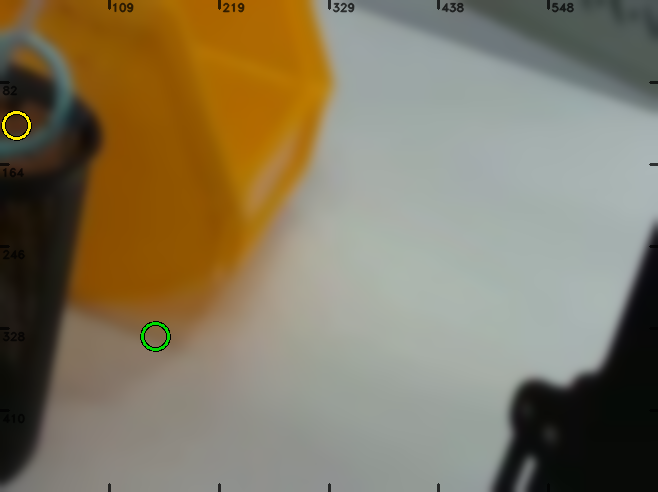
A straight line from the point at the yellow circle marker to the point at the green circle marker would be 12 cm long.
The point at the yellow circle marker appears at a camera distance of 42 cm.
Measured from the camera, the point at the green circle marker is 52 cm away.
